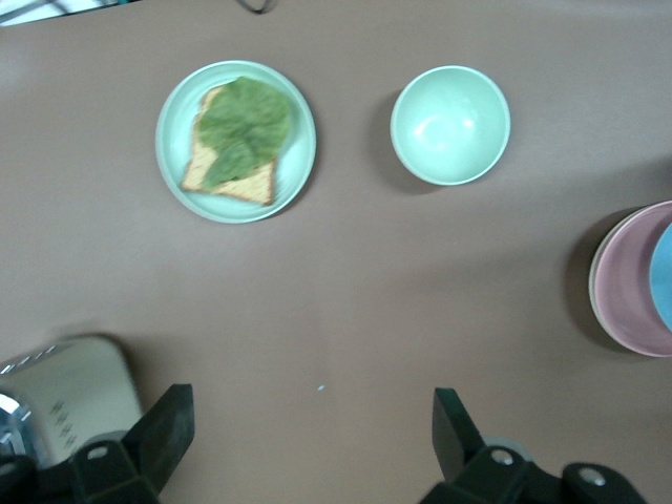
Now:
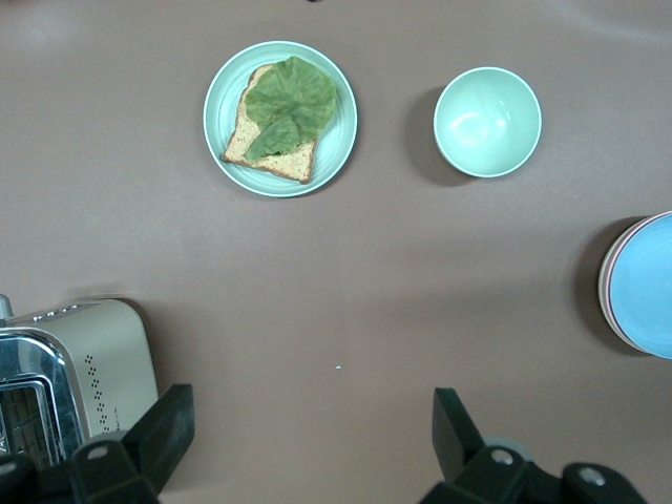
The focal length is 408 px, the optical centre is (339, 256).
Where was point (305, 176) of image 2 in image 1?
[266, 199]
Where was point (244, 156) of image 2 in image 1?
[202, 185]
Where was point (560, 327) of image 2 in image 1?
[550, 331]
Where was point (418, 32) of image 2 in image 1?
[373, 32]
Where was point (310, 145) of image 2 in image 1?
[269, 166]
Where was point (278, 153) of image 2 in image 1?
[236, 178]
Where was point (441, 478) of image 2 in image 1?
on the gripper
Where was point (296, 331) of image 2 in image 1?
[275, 354]
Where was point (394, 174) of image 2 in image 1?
[360, 187]
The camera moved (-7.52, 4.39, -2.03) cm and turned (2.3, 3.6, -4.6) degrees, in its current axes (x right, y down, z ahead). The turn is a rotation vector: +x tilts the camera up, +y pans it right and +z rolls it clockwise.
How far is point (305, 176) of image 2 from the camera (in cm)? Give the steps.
Same point in image 1: (266, 199)
Lens distortion: small
With the camera's turn undone = (266, 199) rotated by (-2.3, -3.6, 4.6) degrees = (244, 208)
Shift in x = 244 - 305 = -61 px
Pixels from centre = 244 - 339 = -95 px
Depth = (focal length * move right - pixels from centre * move ahead) / shift = (408 * (-7.52) - (-95) * (-2.03)) / (-61) = (-3068.16 - 192.85) / (-61) = -3261.01 / (-61) = 53.5 cm
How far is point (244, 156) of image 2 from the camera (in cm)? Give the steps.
Same point in image 1: (202, 185)
Lens distortion: small
With the camera's turn undone = (202, 185) rotated by (-2.3, -3.6, 4.6) degrees = (180, 188)
Shift in x = 180 - 244 = -64 px
Pixels from centre = 180 - 339 = -159 px
Depth = (focal length * move right - pixels from centre * move ahead) / shift = (408 * (-7.52) - (-159) * (-2.03)) / (-64) = (-3068.16 - 322.77) / (-64) = -3390.93 / (-64) = 53.0 cm
